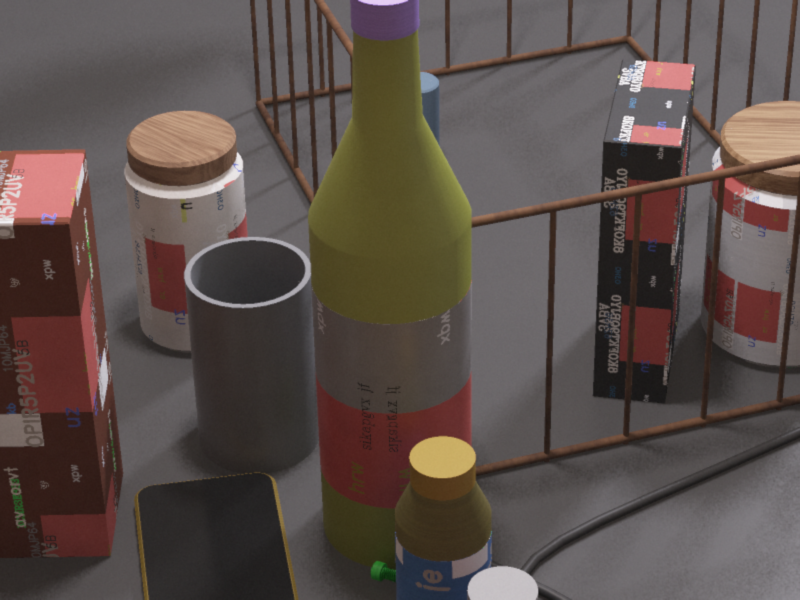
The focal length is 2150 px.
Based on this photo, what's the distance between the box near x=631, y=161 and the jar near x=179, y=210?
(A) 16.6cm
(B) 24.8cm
(B) 24.8cm
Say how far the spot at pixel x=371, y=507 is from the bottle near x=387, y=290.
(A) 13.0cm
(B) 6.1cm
(A) 13.0cm
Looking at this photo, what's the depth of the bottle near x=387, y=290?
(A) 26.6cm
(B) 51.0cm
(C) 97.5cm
(C) 97.5cm
